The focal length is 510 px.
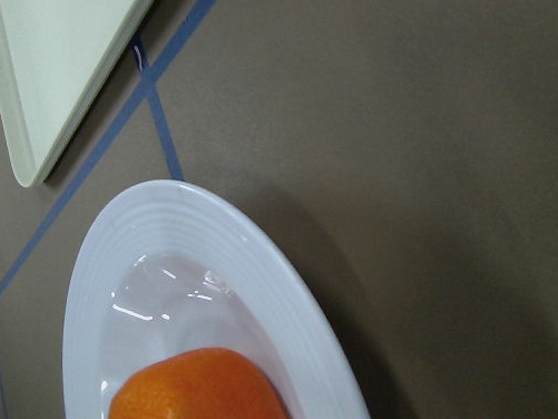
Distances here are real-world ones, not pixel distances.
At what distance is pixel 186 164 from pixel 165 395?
0.380 ft

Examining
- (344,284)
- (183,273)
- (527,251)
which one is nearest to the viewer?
(527,251)

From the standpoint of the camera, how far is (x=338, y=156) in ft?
0.60

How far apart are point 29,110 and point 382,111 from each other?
0.34 m

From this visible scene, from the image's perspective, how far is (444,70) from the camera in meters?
0.15

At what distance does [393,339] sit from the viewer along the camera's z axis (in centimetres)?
16.9

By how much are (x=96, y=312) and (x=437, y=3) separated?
8.33 inches

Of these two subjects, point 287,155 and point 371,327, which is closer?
point 371,327

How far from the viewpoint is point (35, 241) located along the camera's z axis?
1.384ft

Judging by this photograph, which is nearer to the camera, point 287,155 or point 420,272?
point 420,272

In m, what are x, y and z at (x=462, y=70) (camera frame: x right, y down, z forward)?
(0.052, -0.039, 0.148)

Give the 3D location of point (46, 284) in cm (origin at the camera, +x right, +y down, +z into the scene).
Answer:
(-18.8, 6.1, 40.9)

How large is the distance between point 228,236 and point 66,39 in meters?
0.25

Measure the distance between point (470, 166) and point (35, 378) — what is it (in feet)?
1.40

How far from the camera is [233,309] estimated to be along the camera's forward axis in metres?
0.21

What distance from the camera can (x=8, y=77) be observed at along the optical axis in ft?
1.41

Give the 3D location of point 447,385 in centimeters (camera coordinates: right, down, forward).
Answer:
(5.1, 5.3, 15.6)

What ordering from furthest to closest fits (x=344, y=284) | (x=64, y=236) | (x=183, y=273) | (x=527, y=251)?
(x=64, y=236), (x=183, y=273), (x=344, y=284), (x=527, y=251)

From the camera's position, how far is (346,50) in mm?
178

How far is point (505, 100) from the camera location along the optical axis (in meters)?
0.14

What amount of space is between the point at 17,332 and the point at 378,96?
43.7 cm

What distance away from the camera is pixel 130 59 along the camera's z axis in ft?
0.94

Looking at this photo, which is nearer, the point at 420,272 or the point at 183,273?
the point at 420,272
